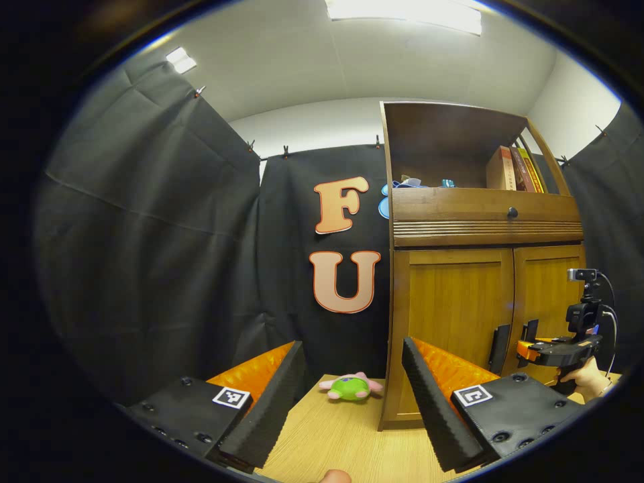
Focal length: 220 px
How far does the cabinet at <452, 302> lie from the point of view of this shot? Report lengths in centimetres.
37.1
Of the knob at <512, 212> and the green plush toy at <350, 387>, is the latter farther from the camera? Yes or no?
Yes
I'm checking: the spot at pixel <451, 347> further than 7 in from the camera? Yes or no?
Yes
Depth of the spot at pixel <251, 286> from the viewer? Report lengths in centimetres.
92.5
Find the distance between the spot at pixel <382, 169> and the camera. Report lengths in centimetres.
101.9
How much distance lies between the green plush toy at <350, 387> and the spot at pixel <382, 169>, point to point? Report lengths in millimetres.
1130
